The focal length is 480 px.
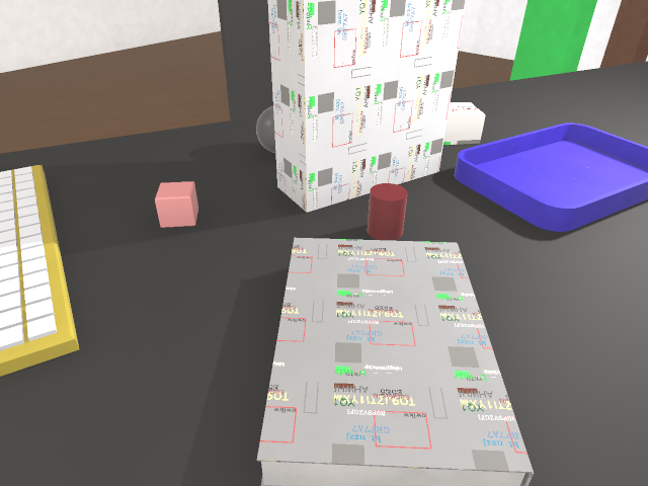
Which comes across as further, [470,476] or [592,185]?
[592,185]

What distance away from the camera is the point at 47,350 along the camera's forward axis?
1.014 feet

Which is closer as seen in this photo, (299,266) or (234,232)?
(299,266)

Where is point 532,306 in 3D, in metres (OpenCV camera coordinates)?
(0.158, 0.048, 0.363)

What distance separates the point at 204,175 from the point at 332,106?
18.7cm

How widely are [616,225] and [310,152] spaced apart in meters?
0.301

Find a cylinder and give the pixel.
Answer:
[387, 212]

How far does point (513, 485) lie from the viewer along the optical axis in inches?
9.34

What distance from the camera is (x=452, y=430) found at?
0.244 m

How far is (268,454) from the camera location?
9.17 inches

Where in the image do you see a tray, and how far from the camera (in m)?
[558, 174], 0.542 m

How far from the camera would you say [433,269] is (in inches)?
13.99

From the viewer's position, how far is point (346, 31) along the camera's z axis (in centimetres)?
40.0

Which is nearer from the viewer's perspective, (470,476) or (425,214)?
(470,476)

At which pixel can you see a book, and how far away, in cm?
(386, 374), 27.4 cm

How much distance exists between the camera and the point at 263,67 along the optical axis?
1.987m

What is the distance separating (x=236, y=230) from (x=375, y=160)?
0.158m

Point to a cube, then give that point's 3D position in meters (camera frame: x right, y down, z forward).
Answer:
(176, 205), at (-0.134, -0.035, 0.436)

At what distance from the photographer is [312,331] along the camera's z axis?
30.2cm

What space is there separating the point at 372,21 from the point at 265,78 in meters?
1.708

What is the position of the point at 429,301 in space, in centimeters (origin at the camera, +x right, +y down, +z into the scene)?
(7.2, 4.0, 32.6)
